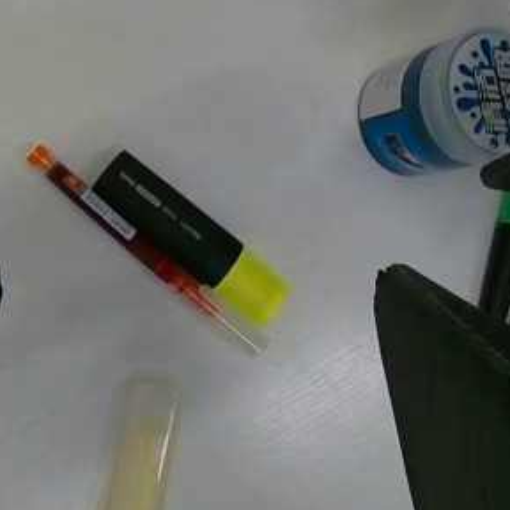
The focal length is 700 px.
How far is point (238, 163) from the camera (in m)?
0.347
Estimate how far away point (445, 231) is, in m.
0.393
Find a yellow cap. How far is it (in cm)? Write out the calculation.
Location: (252, 287)
Edges: (230, 271), (278, 307)
Span in pixels = √((278 − 230)² + (307 − 271)²) = 60 px
Actual span ≈ 3.0 cm
Distance from the camera = focal length × actual span / span in pixels = 700 × 3.0 / 60 = 35.0 cm
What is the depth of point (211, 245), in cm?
32.1
